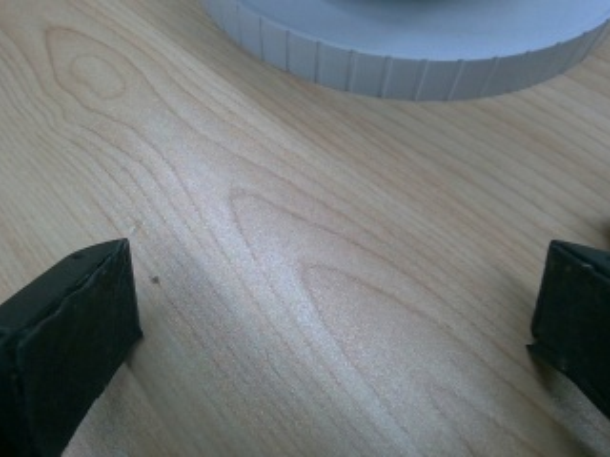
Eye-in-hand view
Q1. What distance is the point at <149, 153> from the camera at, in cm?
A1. That's 11.8 centimetres.

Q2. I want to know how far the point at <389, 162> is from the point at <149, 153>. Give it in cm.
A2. Around 6.9 centimetres, point to point.

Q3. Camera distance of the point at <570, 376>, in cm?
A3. 7.7 centimetres.

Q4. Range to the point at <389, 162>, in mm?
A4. That's 117 millimetres.

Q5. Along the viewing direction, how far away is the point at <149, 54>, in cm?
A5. Depth: 13.7 centimetres.

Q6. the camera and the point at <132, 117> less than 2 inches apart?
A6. nope

